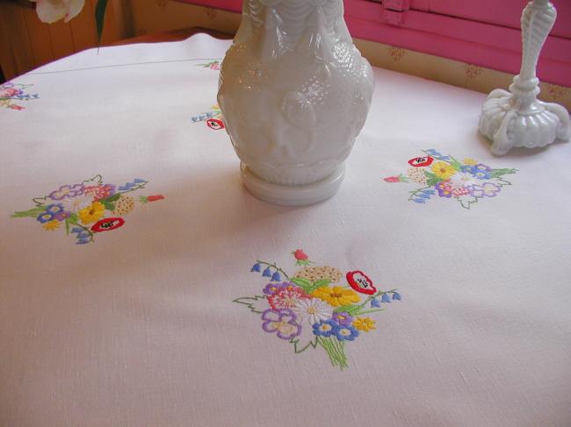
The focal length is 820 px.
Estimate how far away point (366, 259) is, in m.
0.808
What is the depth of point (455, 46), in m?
1.252
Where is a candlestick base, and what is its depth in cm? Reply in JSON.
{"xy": [522, 119], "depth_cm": 100.9}
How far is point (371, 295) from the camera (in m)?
0.763
